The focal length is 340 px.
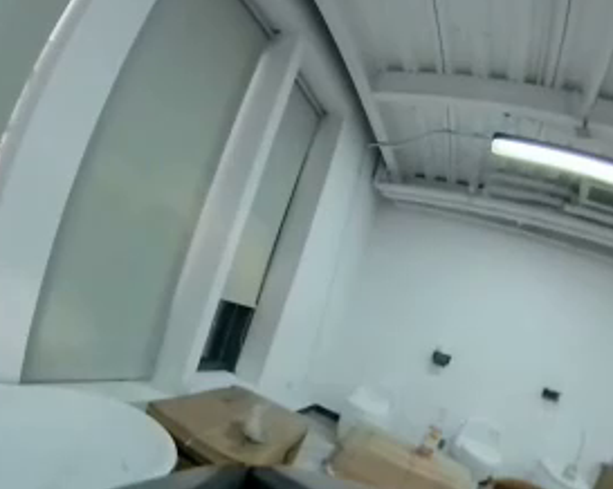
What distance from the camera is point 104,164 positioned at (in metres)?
1.229

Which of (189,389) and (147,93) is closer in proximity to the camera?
(147,93)

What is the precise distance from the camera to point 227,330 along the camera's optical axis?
8.204 ft

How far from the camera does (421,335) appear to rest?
3.582 m

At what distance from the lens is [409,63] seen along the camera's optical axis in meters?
2.473

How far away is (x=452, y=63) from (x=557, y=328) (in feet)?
8.917

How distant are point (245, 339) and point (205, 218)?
1.137 m

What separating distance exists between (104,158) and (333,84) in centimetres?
182.7

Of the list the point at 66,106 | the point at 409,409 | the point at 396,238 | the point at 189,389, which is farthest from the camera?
the point at 396,238

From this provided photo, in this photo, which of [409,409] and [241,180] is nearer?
[241,180]

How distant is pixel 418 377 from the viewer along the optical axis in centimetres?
344.1

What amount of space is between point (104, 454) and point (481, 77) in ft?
10.243

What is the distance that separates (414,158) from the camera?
12.418 feet

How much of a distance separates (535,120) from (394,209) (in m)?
1.895

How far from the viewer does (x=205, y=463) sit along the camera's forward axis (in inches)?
37.19

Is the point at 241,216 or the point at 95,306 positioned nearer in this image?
the point at 95,306

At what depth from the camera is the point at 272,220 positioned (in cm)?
255.3

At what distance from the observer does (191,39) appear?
1.512 meters

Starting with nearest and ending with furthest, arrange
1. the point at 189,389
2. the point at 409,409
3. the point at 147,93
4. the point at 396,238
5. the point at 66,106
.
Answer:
the point at 66,106
the point at 147,93
the point at 189,389
the point at 409,409
the point at 396,238

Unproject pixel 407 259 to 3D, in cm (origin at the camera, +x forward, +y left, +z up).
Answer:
(388.3, -115.2, -15.1)

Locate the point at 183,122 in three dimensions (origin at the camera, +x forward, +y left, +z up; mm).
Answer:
(1569, 583, 617)

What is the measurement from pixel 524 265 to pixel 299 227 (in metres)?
2.535

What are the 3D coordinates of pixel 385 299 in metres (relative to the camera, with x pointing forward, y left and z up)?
(3.828, -0.899, -0.607)
